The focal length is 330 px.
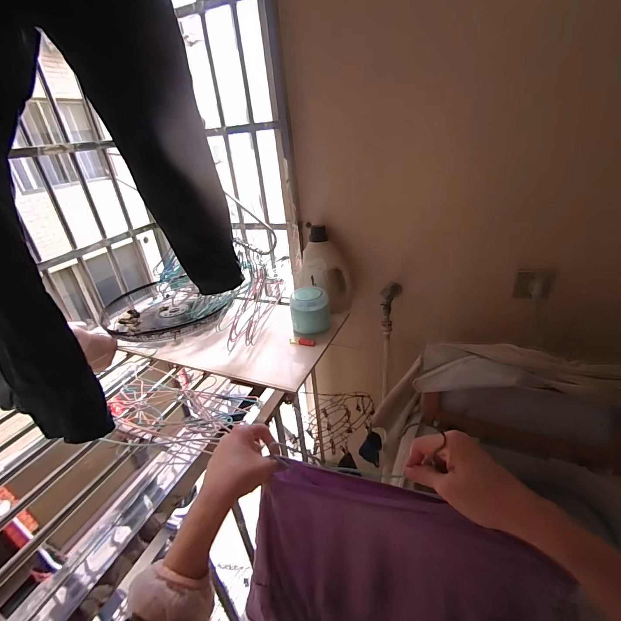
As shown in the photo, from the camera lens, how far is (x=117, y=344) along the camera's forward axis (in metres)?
1.112

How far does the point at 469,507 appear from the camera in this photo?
0.319 meters

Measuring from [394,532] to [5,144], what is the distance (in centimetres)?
99.6

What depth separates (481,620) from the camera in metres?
0.484

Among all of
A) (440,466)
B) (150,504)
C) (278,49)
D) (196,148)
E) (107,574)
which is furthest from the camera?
(278,49)

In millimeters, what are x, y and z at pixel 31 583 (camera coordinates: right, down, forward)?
(-481, 470, 576)

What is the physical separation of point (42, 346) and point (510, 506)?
1.972 feet

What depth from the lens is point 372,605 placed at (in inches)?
22.12

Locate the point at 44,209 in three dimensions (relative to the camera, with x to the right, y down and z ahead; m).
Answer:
(-0.816, -0.309, 1.027)

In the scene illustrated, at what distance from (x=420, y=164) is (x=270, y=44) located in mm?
569

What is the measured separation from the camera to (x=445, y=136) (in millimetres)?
1064

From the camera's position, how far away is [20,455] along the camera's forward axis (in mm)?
824

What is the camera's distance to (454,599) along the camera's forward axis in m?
0.474

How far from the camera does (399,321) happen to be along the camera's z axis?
4.236 feet

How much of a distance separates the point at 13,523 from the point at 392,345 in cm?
114.6

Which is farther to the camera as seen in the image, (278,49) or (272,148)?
(272,148)

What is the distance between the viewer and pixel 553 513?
0.307 meters

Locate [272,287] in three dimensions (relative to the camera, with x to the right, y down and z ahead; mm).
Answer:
(-142, -85, 1246)

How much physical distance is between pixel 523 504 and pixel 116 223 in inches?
57.92

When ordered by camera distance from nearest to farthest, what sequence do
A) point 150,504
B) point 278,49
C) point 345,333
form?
point 150,504 → point 278,49 → point 345,333

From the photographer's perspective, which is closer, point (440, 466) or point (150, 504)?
point (440, 466)

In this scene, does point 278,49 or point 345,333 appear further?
point 345,333

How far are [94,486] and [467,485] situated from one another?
28.54 inches
